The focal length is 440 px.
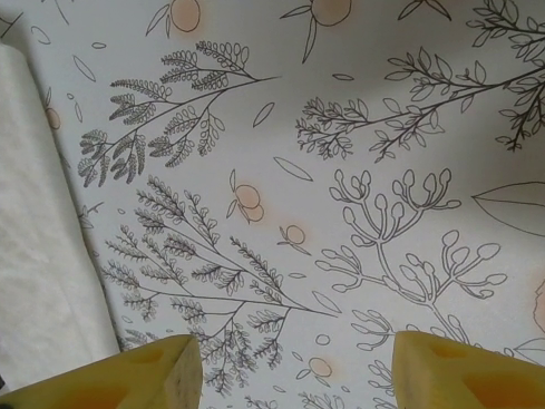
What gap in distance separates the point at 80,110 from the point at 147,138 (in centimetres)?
3.6

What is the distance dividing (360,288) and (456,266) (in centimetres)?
3.1

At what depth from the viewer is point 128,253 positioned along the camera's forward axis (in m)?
0.196

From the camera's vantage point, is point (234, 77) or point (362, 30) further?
point (234, 77)

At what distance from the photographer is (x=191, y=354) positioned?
0.290 ft

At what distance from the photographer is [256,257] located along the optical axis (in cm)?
15.5

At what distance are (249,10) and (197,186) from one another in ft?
0.210

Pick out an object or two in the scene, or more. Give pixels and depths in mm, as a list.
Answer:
- bare floral-printed counter (378, 87): 108 mm

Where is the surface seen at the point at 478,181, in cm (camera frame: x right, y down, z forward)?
(5.1, -0.6, 10.5)

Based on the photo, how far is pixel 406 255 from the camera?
12.4cm

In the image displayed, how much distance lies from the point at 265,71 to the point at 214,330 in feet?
0.369

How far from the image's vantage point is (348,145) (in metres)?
0.119

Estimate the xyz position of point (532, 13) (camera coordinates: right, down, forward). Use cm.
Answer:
(5.4, -3.9, 8.5)

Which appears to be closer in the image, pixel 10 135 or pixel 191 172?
pixel 191 172

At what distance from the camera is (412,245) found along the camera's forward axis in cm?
12.1

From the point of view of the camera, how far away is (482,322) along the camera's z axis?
0.120 metres

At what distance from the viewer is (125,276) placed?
0.205 meters

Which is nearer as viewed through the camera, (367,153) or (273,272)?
(367,153)
